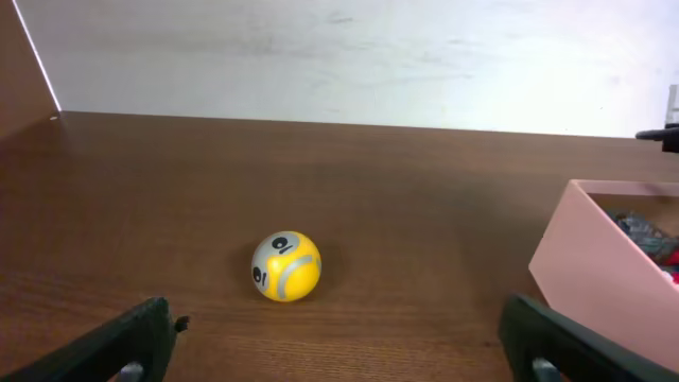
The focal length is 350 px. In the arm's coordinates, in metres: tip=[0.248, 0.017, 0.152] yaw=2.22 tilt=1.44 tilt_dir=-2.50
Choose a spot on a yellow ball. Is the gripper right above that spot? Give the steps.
Yellow ball: at (286, 259)
Where the gripper would land: below the picture
Error right in the picture ≈ -0.038 m
Error up in the picture ≈ 0.138 m
Picture right, in the arm's axes = (cos(yaw), sin(yaw)) = (cos(2.22), sin(2.22)) = (-0.605, 0.797)
Picture up, in the arm's axes = (-sin(yaw), cos(yaw)) = (-0.797, -0.605)
Move = error right × picture right + error up × picture up = -0.038 × (-0.605, 0.797) + 0.138 × (-0.797, -0.605) = (-0.087, -0.114) m
Target = tip + move = (0.248, 0.017) + (-0.087, -0.114) = (0.161, -0.097) m
Distance to move = √((-0.087)² + (-0.114)²) = 0.143 m
Lined up (within 0.02 m)? 0.143 ≥ 0.02, so no
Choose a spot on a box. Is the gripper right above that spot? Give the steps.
Box: at (605, 285)
Where the gripper would land: below the picture
Error right in the picture ≈ 0.169 m
Error up in the picture ≈ 0.085 m
Picture right, in the arm's axes = (cos(yaw), sin(yaw)) = (cos(2.22), sin(2.22)) = (-0.605, 0.797)
Picture up, in the arm's axes = (-sin(yaw), cos(yaw)) = (-0.797, -0.605)
Move = error right × picture right + error up × picture up = 0.169 × (-0.605, 0.797) + 0.085 × (-0.797, -0.605) = (-0.170, 0.083) m
Target = tip + move = (0.248, 0.017) + (-0.170, 0.083) = (0.078, 0.100) m
Distance to move = √((-0.170)² + 0.083²) = 0.189 m
Lined up (within 0.02 m)? 0.189 ≥ 0.02, so no
